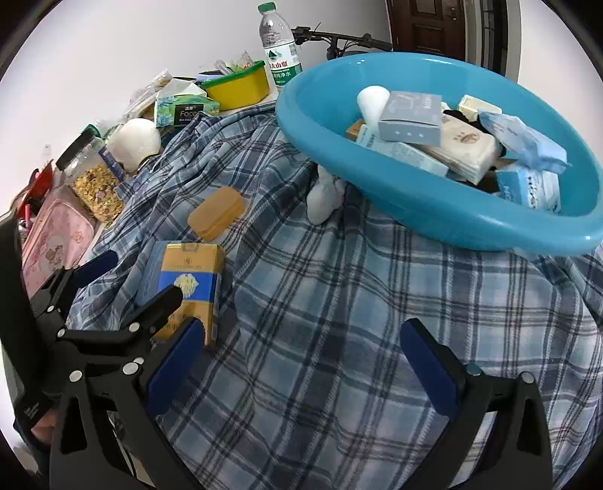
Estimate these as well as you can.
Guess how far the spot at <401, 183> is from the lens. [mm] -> The spot at <401, 183> sits 81 millimetres from the camera.
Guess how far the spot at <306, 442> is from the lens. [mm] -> The spot at <306, 442> sits 108 millimetres from the camera.
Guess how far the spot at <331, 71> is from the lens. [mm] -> The spot at <331, 71> sits 203 millimetres from the camera.
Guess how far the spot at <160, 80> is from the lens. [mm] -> The spot at <160, 80> sits 397 millimetres from the camera.
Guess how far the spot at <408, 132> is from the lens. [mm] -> The spot at <408, 132> sits 129 millimetres from the camera.
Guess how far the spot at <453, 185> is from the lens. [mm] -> The spot at <453, 185> sits 74 millimetres from the camera.
